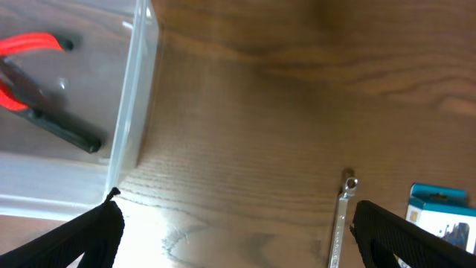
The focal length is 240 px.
Q1. How far do I shift left or right to line up with the container at x=58, y=179?
[A] 18.3 cm to the left
[B] 18.3 cm to the right
A1. A

Q2. Describe the move, relative to the hand, that would put the fingertips at the pliers at x=24, y=100.
[A] 21.2 cm to the right; 0.1 cm up; 15.6 cm forward
[B] 21.2 cm to the left; 0.1 cm up; 15.6 cm forward
A2. B

Q3. Determine the left-right offset of the dark tool handle at x=82, y=138 from the fingertips.
[A] 15.1 cm to the right
[B] 15.1 cm to the left
A3. B

Q4. After going 9.9 cm forward, am I still short of the dark tool handle at x=82, y=138?
[A] No
[B] Yes
A4. B

Q5. Forward distance along the gripper's axis, fingertips to the container at x=58, y=179?
[A] 8.2 cm
[B] 20.9 cm
[C] 5.1 cm
[D] 13.0 cm
A5. D

